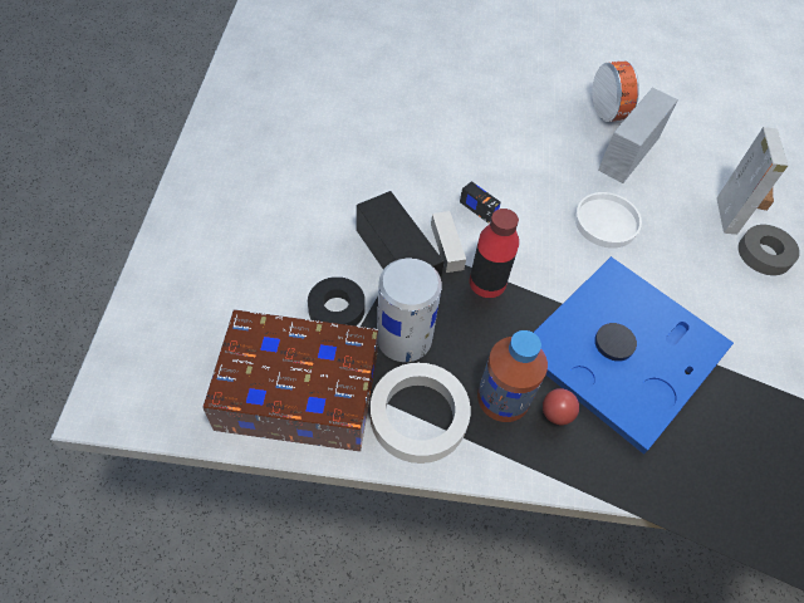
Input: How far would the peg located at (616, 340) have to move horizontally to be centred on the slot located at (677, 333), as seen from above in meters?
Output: 0.082
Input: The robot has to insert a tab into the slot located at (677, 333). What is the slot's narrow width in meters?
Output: 0.014
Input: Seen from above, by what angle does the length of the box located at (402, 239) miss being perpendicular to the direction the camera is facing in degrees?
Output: 59
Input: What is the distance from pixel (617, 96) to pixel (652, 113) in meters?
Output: 0.061
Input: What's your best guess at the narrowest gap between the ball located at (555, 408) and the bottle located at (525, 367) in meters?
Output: 0.011
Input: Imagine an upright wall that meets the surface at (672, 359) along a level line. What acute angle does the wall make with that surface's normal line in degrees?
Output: 0
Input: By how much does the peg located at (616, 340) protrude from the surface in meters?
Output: 0.008
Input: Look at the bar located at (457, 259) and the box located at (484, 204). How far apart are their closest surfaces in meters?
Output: 0.038
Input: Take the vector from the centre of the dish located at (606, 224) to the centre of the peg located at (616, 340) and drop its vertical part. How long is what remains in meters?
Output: 0.199
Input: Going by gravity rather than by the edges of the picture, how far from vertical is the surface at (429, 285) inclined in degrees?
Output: 90
